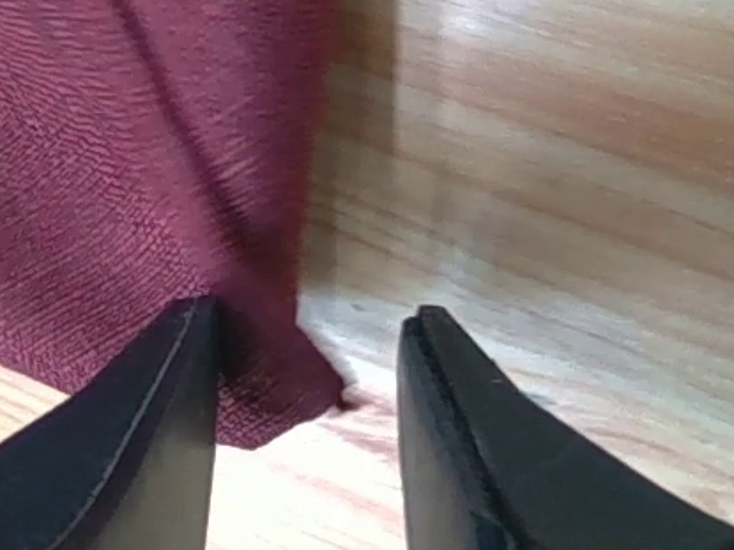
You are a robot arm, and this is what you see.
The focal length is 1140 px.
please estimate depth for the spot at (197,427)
0.125 meters
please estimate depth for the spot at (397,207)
0.155 meters
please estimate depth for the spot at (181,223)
0.158 meters
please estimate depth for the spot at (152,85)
0.152 meters
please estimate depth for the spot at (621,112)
0.131 meters
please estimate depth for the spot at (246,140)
0.145 meters
